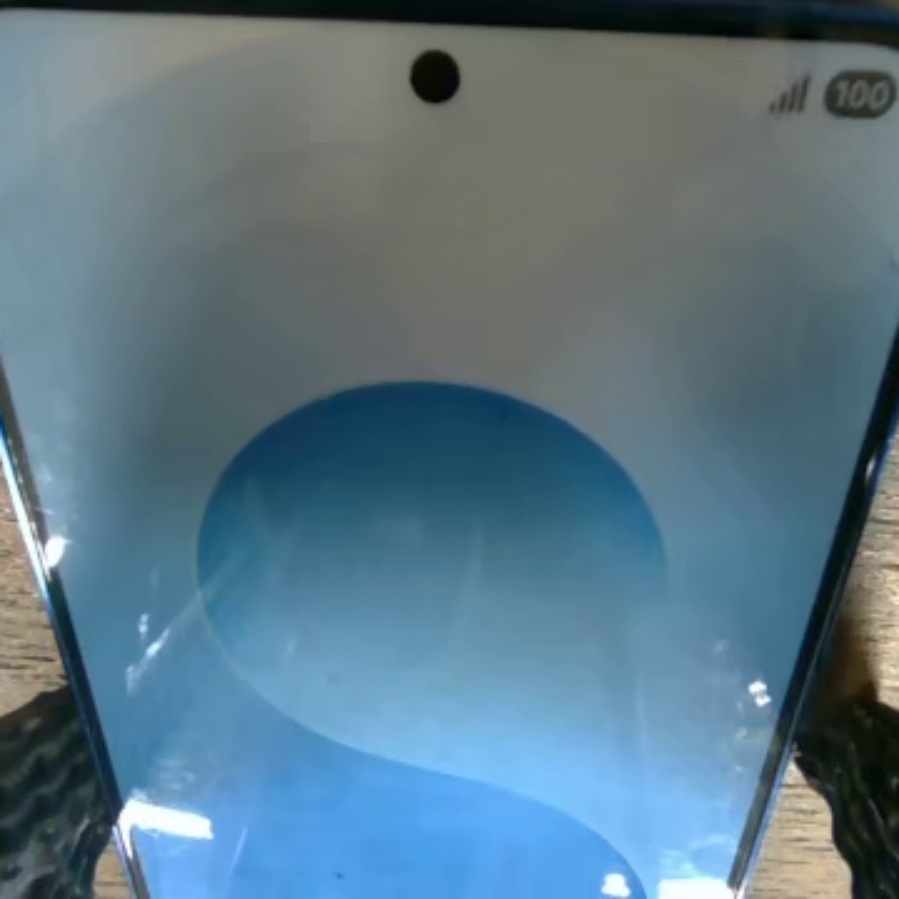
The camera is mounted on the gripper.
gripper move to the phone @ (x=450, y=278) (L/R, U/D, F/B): Left 2 mm, then up 56 mm, then back 6 mm.
